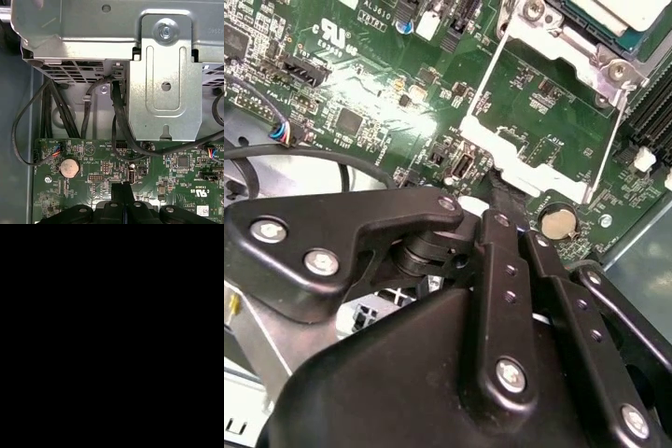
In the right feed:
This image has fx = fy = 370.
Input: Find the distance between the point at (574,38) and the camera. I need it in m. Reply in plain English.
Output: The point at (574,38) sits 0.152 meters from the camera.
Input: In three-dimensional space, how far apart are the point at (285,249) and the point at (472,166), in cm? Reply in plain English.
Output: Measured in 3D, the distance from the point at (285,249) to the point at (472,166) is 13.5 centimeters.
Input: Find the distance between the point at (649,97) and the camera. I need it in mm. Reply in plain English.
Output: Relative to the camera, the point at (649,97) sits at a depth of 167 millimeters.
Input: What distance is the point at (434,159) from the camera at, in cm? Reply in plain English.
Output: The point at (434,159) is at a depth of 19.3 centimeters.
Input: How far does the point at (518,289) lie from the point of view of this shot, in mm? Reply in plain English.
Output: The distance from the camera to the point at (518,289) is 87 millimeters.
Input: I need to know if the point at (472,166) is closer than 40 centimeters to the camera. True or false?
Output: true
